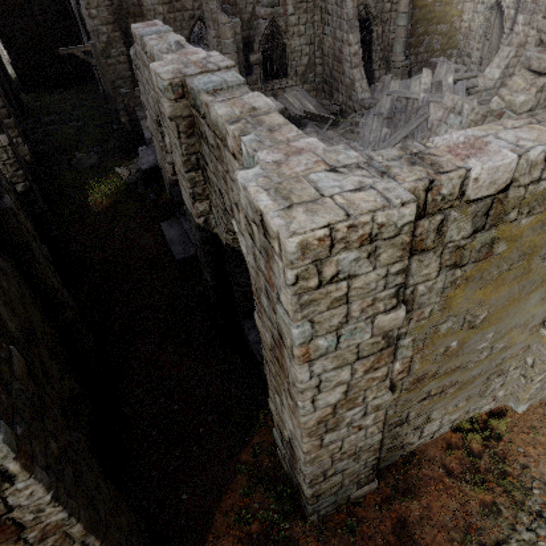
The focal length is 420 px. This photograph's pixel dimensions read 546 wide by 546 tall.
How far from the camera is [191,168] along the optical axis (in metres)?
8.10

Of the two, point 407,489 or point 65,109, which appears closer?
point 407,489

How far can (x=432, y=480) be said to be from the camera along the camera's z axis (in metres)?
7.55

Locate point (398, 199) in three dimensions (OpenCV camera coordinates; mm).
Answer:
(1128, -656, 3702)

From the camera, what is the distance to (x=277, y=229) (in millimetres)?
3543

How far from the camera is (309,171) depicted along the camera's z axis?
418cm

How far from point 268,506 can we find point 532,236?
625 centimetres

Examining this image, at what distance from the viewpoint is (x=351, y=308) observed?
4.26 metres

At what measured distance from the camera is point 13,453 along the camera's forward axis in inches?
132

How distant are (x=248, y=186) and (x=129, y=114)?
748 inches

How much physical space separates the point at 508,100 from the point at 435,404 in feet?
28.4

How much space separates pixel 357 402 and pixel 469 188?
9.69 ft

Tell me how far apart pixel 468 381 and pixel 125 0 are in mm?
23276

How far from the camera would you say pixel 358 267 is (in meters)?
3.94

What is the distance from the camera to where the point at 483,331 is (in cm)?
621

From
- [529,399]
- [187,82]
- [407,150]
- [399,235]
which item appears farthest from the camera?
[529,399]

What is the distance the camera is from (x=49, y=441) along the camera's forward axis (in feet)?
14.1

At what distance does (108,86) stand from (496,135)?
19.2 m

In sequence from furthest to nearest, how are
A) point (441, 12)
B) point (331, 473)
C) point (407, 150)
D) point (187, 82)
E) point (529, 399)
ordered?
1. point (441, 12)
2. point (529, 399)
3. point (187, 82)
4. point (331, 473)
5. point (407, 150)

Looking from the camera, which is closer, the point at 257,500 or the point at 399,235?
the point at 399,235

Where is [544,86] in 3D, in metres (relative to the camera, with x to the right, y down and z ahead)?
(7.21, -4.94, 10.77)

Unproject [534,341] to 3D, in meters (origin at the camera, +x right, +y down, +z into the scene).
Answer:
(4.66, 1.20, 7.22)
